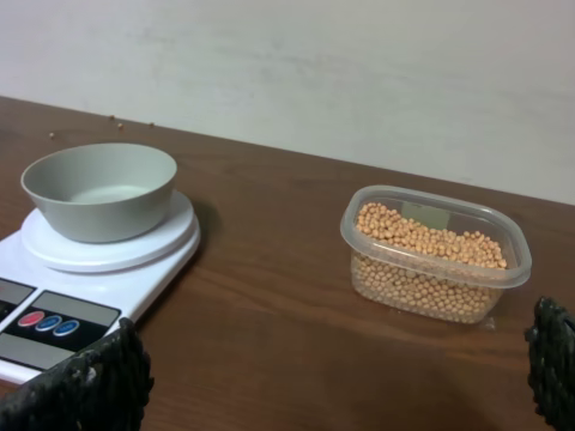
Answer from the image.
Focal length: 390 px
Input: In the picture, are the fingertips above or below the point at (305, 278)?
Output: In the picture, the fingertips are below the point at (305, 278).
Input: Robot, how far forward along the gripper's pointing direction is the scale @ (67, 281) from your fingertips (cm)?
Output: That'd be 18.0 cm.
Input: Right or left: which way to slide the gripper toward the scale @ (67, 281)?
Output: Left.
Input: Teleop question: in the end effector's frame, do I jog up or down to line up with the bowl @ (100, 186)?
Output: In the gripper frame, pointing straight at the bowl @ (100, 186) requires the gripper to move down.
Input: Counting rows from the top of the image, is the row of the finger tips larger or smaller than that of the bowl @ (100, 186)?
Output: The row number is larger for the finger tips.
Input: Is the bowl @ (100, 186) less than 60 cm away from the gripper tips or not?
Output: yes
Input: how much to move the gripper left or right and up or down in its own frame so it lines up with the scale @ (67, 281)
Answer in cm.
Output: Move the gripper 20.5 cm to the left and 10.4 cm down.
